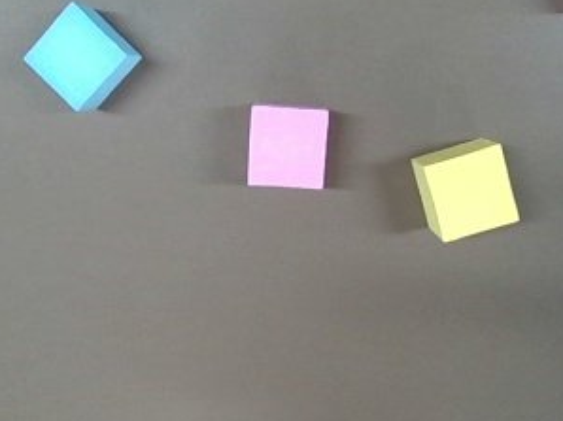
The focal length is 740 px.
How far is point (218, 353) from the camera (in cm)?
67.2
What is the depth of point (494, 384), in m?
0.65
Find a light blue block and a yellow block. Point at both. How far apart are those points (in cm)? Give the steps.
Light blue block: pixel (82, 57), depth ≈ 56.9 cm
Yellow block: pixel (463, 182), depth ≈ 56.2 cm
Gap in the image plane ≈ 31.0 cm
Depth gap = 56.9 - 56.2 = 0.7 cm
Total distance = √(gap in the image plane² + depth gap²) = √(31.0² + 0.7²) = 31.0 cm
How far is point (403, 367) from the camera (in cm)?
65.8
